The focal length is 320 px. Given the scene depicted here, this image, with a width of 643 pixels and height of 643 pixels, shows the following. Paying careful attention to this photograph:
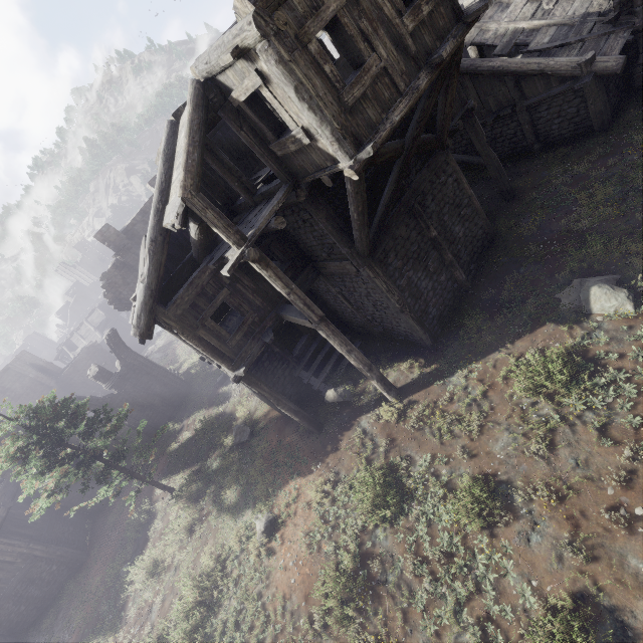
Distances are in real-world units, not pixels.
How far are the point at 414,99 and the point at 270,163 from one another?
3460 mm

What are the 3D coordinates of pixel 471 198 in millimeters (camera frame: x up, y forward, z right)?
(4429, 11570, 5406)

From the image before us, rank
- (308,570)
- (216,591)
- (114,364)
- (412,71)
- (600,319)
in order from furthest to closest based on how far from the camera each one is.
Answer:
1. (114,364)
2. (216,591)
3. (308,570)
4. (600,319)
5. (412,71)

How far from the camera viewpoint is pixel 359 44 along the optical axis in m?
6.12

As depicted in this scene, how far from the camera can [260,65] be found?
18.8 feet

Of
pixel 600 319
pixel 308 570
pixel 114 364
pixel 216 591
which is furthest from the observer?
pixel 114 364

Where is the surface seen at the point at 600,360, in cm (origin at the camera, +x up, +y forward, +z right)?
(-92, 761, 660)

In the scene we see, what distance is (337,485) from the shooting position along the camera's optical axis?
1062 centimetres

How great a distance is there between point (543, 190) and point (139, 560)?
23.1 meters

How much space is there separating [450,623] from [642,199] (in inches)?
485

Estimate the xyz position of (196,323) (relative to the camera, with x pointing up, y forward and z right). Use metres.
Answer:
(-0.05, 9.76, -3.80)

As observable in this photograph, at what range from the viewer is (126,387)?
2220 centimetres

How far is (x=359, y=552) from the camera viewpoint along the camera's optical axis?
28.8 feet

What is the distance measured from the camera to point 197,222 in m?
7.27

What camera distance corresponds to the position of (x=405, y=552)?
315 inches

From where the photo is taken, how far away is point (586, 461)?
22.0 feet

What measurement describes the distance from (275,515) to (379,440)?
475 centimetres

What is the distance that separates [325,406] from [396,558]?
236 inches

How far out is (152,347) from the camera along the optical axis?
4216 cm

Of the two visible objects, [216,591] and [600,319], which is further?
[216,591]

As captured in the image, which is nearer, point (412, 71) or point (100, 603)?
point (412, 71)

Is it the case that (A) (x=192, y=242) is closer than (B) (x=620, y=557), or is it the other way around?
(B) (x=620, y=557)

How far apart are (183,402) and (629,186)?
26.2m
